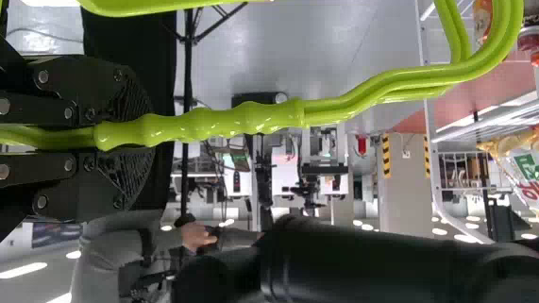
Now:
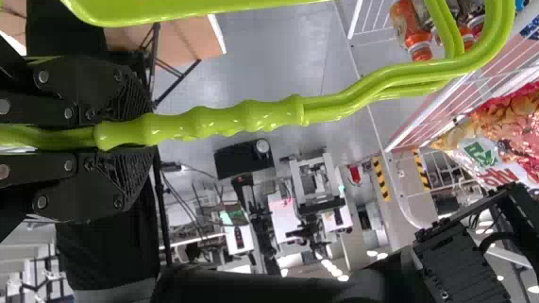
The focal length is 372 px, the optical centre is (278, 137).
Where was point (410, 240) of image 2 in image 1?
[399, 219]
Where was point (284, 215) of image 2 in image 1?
[285, 170]
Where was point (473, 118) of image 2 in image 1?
[536, 131]
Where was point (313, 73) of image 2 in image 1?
[351, 38]
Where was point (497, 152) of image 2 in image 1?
out of view
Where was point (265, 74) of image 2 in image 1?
[304, 29]
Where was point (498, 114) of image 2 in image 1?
out of view
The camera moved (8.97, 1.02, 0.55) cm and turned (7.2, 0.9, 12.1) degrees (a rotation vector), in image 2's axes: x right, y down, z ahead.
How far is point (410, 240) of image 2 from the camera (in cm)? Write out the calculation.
Match in image 1: (399, 219)
Lens distortion: small
With the camera's turn undone = (399, 219) rotated by (-7.2, -0.9, -12.1) degrees = (416, 241)
Parallax in x = 416 − 410 = 6 px, too small to triangulate
Depth by eye ≈ 500.0 cm
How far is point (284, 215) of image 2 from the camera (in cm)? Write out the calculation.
Match in image 1: (285, 170)
Lens distortion: small
With the camera's turn undone = (285, 170) rotated by (-7.2, -0.9, -12.1) degrees = (291, 216)
Parallax in x = 291 − 284 = 7 px, too small to triangulate
Depth by eye ≈ 495.1 cm
